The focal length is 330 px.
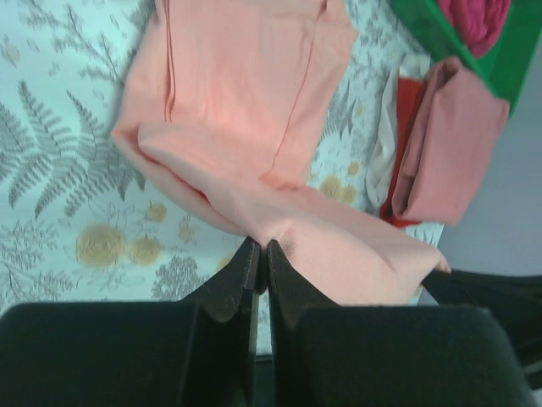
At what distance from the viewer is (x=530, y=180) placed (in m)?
0.629

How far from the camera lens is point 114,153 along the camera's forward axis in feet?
0.934

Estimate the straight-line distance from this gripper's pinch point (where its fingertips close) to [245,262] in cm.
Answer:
3.9

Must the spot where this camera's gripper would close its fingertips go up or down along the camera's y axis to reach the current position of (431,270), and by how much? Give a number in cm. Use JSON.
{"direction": "down", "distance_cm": 3.4}

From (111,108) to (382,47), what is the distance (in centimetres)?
36.9

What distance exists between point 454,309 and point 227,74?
1.056ft

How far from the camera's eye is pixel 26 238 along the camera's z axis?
0.260 m

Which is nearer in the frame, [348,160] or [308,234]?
[308,234]

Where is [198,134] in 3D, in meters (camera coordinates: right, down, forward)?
(-0.059, -0.065, 0.299)

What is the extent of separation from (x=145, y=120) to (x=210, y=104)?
2.61 inches

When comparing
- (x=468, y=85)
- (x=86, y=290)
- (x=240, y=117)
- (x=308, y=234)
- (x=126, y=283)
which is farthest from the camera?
(x=468, y=85)

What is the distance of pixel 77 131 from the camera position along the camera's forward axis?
0.868 ft

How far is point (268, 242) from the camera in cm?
13.8

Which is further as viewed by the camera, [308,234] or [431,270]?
[431,270]

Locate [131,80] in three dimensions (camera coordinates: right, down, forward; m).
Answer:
(-0.108, -0.103, 0.270)

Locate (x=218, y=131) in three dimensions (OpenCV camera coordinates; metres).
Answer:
(-0.044, -0.074, 0.325)

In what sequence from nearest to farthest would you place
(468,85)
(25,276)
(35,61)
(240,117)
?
1. (35,61)
2. (25,276)
3. (240,117)
4. (468,85)

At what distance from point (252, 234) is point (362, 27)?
15.44 inches

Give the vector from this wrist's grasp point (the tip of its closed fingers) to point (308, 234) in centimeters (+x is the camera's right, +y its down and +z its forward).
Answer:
(2.4, -0.4, 1.9)

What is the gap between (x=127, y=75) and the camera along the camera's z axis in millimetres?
274

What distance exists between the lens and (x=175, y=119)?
0.972ft

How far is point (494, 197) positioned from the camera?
66.9cm

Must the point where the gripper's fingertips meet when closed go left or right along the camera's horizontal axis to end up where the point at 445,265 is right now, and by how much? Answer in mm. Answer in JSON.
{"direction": "right", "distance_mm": 155}

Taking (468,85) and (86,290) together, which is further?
(468,85)

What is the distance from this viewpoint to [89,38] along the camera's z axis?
0.838 feet

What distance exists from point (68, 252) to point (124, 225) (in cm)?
5.0

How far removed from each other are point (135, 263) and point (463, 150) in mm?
470
